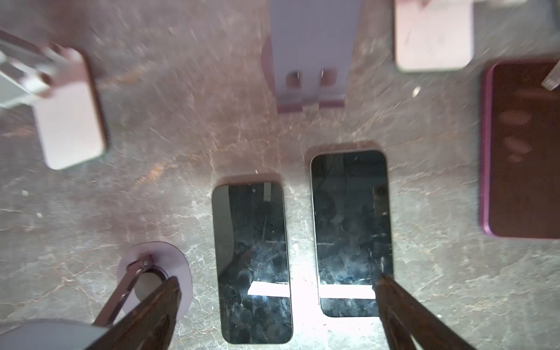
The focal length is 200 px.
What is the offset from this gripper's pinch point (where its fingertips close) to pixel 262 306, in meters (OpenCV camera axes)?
(-0.015, 0.074, 0.102)

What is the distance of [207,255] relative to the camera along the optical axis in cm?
20.3

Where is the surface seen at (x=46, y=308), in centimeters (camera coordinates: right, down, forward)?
(-25.5, 14.0, 21.6)

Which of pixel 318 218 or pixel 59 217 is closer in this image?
pixel 318 218

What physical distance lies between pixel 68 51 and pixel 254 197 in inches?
9.62

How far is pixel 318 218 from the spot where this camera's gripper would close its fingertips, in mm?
101

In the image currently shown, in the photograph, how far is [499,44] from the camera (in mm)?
183

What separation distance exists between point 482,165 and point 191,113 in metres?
0.284

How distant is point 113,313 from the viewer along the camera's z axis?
0.504 ft

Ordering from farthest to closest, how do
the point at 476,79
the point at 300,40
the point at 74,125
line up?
the point at 74,125
the point at 476,79
the point at 300,40

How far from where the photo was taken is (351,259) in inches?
7.30

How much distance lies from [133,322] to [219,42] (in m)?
0.223

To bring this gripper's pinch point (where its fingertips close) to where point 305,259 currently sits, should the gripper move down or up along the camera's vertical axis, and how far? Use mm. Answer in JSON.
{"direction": "down", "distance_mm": 30}

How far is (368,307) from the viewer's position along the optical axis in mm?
188

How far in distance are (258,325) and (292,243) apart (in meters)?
0.084

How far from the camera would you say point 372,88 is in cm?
19.2

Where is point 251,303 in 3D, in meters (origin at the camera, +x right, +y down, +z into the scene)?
(-0.026, 0.123, 0.197)

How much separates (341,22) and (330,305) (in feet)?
0.729

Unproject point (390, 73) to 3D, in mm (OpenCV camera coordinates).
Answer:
(109, -91, 191)

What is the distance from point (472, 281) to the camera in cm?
18.3

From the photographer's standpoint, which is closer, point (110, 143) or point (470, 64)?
point (470, 64)

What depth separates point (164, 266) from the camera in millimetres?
206

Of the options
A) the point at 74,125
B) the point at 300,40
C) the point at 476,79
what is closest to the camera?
the point at 300,40

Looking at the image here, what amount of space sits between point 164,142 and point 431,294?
30.0cm

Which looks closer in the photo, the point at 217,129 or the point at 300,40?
the point at 300,40

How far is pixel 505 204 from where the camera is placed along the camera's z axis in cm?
17.4

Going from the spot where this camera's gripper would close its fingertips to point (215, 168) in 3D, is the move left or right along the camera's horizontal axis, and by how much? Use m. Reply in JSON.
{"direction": "left", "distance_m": 0.064}
